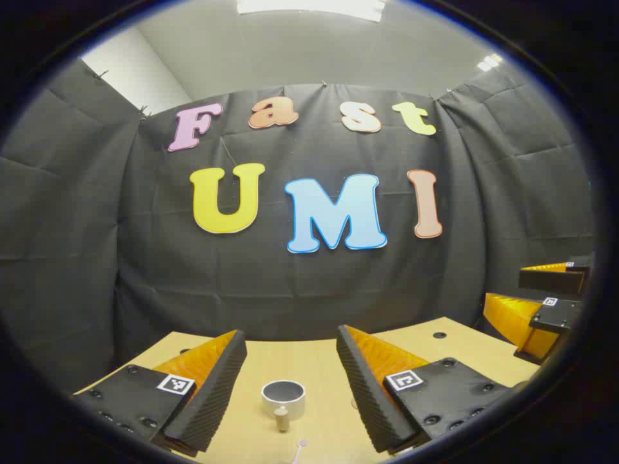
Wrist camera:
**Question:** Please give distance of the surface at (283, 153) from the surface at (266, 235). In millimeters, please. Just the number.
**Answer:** 366

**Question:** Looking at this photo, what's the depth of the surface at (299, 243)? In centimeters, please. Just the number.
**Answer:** 70.2

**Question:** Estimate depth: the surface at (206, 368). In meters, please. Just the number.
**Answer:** 0.073

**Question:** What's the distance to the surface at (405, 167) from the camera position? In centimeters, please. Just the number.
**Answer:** 75.6

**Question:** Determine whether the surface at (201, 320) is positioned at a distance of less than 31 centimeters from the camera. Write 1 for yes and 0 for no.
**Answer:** 0

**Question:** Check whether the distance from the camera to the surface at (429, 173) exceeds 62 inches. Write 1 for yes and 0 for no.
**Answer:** 0

